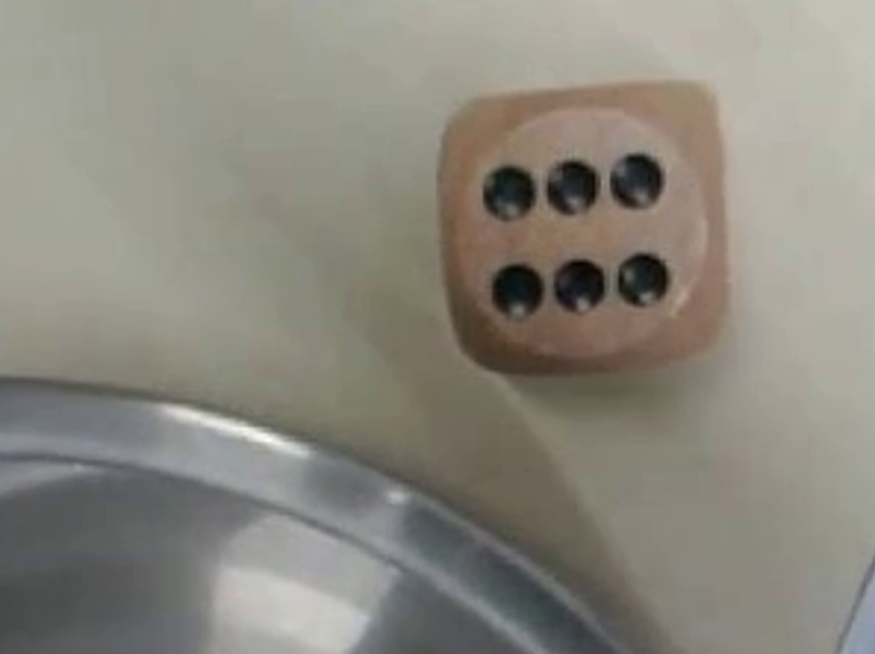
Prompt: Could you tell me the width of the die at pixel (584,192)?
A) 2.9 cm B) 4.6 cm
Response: A

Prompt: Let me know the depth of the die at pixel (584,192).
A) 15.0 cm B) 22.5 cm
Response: A

